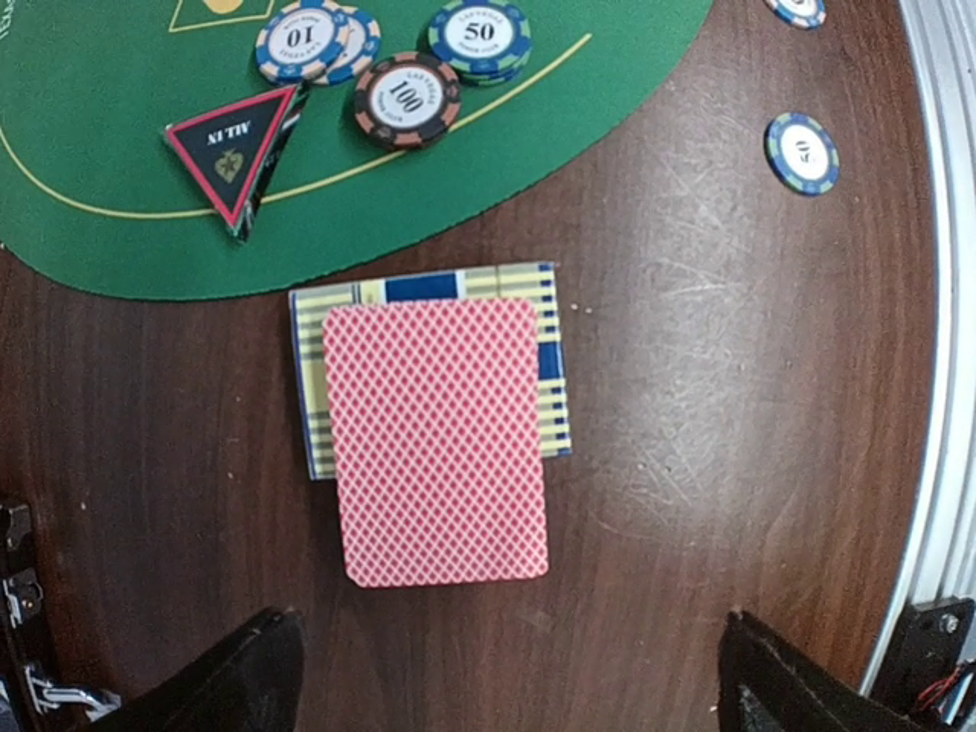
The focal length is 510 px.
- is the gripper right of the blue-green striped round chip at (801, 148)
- nope
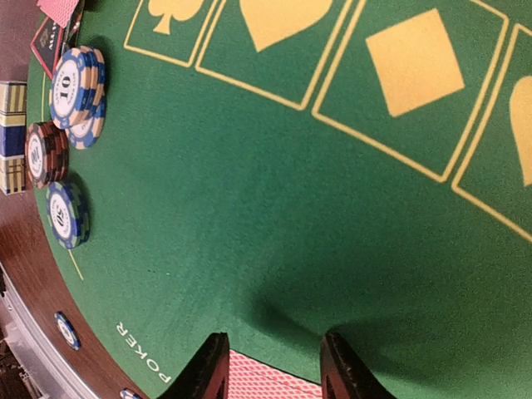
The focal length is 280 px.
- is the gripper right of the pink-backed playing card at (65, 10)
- yep
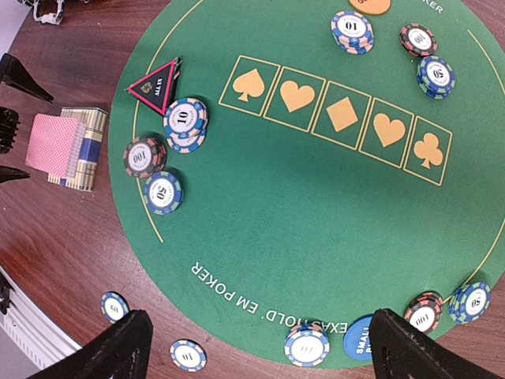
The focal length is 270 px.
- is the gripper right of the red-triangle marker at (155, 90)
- yep
